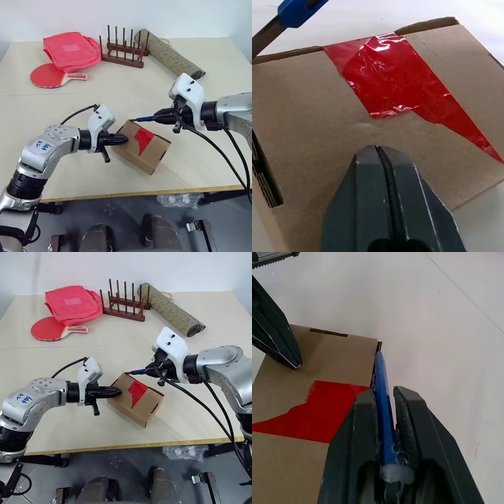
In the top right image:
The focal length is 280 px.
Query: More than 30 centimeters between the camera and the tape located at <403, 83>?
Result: no
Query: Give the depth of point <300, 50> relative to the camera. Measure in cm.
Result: 13.3 centimeters
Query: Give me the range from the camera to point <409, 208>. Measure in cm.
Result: 6.3 centimeters
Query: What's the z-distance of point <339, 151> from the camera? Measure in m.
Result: 0.105 meters
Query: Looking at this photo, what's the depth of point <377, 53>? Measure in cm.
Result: 15.0 centimeters
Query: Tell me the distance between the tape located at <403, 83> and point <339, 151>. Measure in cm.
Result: 5.4 centimeters
